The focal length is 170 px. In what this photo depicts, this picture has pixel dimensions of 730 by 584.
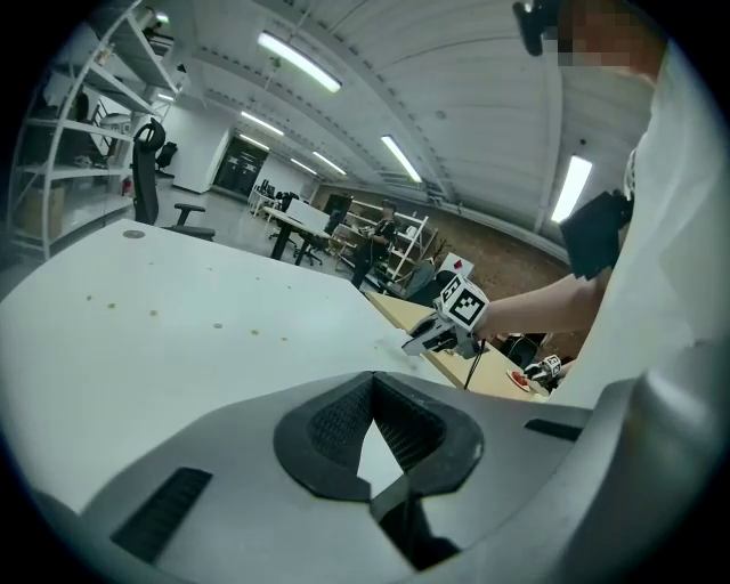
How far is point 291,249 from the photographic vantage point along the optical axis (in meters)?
3.541

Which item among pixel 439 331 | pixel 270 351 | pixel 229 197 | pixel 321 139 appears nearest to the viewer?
pixel 270 351

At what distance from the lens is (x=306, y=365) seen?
22.8cm

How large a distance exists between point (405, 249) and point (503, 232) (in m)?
2.168

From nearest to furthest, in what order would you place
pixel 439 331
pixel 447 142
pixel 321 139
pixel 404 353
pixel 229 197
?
pixel 439 331 < pixel 404 353 < pixel 447 142 < pixel 321 139 < pixel 229 197

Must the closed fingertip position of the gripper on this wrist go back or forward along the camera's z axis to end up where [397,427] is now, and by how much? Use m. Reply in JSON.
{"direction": "back", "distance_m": 0.030}

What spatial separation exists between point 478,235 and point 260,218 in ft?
19.856

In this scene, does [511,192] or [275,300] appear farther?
[511,192]

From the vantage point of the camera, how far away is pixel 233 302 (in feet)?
0.825

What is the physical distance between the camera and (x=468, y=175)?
2528mm

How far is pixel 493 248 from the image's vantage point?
3.123 metres

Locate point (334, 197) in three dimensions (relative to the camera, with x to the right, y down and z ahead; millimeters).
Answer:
(-950, -2512, 4369)

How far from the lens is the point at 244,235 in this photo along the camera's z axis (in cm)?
283.2

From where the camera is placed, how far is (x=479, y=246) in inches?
129.95

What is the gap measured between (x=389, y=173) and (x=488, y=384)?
4.861 metres

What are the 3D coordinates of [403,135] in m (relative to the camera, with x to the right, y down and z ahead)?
(0.584, -2.672, 2.371)

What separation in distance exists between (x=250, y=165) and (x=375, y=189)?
14.443 feet

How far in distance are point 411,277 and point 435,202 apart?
1.969 meters

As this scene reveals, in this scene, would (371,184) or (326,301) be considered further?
(371,184)

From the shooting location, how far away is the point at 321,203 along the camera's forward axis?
17.388 ft

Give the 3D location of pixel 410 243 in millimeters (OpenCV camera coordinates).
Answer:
(945, -1067, 3889)

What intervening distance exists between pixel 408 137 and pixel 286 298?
340.9 centimetres

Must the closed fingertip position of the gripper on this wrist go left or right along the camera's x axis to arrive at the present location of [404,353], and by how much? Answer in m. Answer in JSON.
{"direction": "right", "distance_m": 0.078}

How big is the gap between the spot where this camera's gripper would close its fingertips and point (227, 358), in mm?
189

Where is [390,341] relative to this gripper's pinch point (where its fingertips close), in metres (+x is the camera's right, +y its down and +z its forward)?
(0.046, 0.080, 0.316)

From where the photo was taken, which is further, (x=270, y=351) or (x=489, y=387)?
(x=489, y=387)

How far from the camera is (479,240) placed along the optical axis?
3.317 meters
